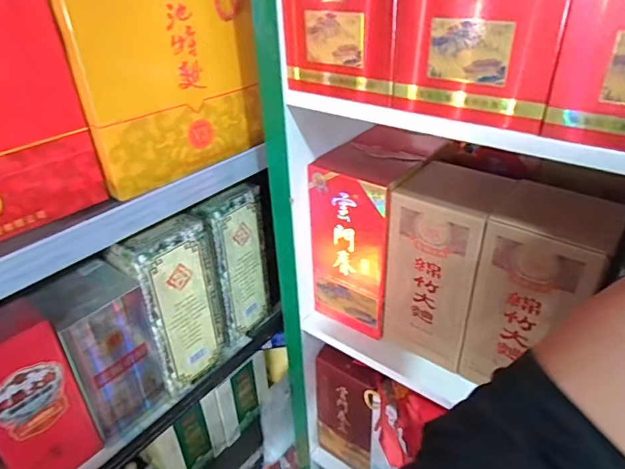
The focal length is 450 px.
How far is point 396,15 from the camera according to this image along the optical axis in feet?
1.448

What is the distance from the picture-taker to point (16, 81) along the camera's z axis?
45.9cm

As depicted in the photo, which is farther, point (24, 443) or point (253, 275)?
point (253, 275)

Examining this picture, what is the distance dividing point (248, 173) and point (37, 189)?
27.1 cm

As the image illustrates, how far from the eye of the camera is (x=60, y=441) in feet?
2.062

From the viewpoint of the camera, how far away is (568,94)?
0.379 meters

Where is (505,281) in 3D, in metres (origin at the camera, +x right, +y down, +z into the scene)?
(0.234, 0.057, 0.547)

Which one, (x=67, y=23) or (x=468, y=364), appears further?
(x=468, y=364)

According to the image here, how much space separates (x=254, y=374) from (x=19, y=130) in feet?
2.360

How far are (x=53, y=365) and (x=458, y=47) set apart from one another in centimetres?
57.1

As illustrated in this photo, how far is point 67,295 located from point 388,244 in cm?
43.0

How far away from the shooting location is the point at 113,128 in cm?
52.5

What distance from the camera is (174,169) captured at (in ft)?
1.997

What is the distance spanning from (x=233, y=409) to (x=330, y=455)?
23.1 cm

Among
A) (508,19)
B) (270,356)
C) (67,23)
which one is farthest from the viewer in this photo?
(270,356)

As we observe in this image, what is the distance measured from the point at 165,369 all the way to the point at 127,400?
0.068 metres

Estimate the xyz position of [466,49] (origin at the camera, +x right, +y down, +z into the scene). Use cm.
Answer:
(14.2, -17.0, 41.5)

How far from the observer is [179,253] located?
0.643 meters

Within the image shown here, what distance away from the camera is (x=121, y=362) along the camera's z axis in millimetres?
627

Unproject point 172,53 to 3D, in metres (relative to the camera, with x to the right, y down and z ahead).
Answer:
(-0.169, -0.218, 0.551)

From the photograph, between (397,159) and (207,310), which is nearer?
(397,159)

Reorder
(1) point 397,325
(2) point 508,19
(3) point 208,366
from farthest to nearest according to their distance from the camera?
(3) point 208,366
(1) point 397,325
(2) point 508,19

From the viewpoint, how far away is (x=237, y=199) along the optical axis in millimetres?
722
